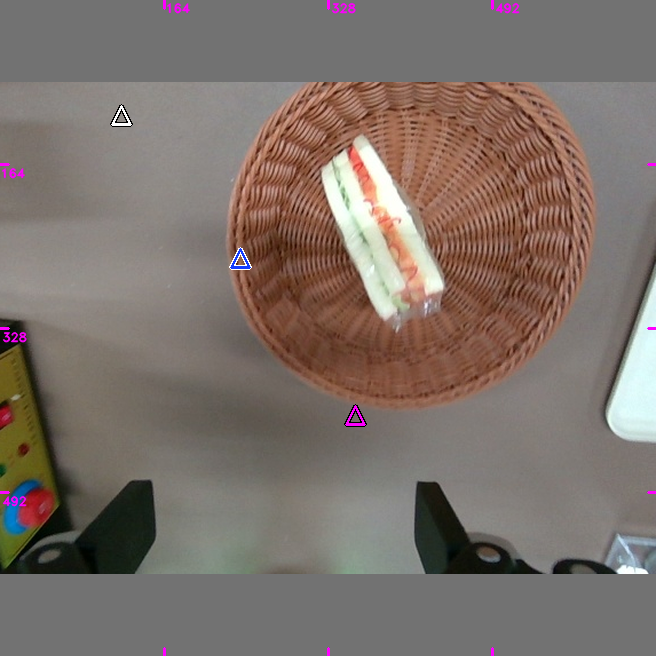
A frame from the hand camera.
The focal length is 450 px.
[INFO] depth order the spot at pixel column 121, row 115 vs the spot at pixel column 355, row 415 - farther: The spot at pixel column 355, row 415.
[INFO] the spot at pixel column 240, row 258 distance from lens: 38cm.
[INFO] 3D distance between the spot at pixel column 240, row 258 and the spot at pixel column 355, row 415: 22cm.
